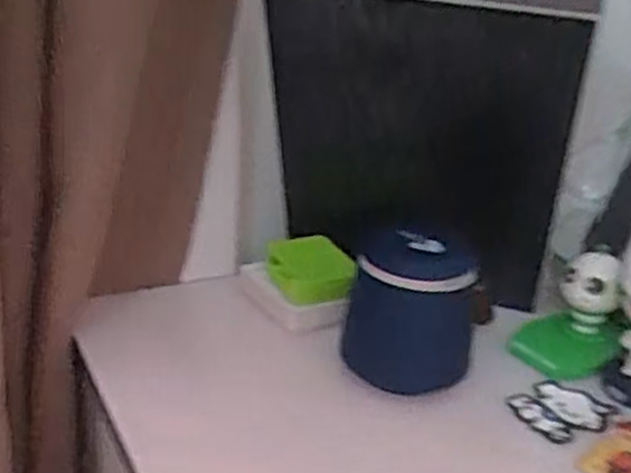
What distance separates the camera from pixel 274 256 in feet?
2.073

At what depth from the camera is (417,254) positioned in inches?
21.02

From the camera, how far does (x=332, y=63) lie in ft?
2.061

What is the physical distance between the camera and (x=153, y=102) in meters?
0.562

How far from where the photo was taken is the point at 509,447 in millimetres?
507

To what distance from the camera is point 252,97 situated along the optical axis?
2.340 ft

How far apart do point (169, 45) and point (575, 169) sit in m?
0.316

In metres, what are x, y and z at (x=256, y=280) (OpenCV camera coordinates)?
(-0.047, 0.035, 0.639)

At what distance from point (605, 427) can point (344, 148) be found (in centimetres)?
34.7

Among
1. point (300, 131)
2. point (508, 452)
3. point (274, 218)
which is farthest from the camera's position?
point (274, 218)

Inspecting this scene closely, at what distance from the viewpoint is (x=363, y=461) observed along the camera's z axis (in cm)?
49.9

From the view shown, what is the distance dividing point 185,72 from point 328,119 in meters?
0.241

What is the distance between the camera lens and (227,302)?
2.075 ft

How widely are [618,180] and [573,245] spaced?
0.064 m

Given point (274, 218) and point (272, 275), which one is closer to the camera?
point (272, 275)

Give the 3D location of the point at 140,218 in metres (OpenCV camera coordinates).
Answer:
(-0.161, -0.016, 0.737)

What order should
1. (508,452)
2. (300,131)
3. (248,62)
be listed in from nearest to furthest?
(508,452), (248,62), (300,131)

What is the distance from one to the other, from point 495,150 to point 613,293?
135 mm

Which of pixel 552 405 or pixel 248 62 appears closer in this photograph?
pixel 552 405

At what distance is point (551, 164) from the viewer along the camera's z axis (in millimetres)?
589

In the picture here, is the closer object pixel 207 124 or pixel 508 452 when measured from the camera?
pixel 508 452

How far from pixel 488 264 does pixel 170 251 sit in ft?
1.007

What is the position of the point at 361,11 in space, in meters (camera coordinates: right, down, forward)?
(0.033, -0.159, 0.567)
